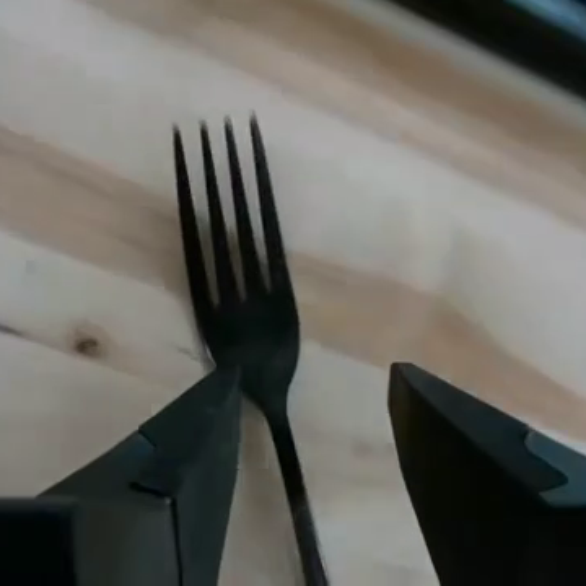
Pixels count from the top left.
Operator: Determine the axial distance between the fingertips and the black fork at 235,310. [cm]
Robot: Approximately 2.1 cm
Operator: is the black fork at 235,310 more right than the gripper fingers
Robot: No
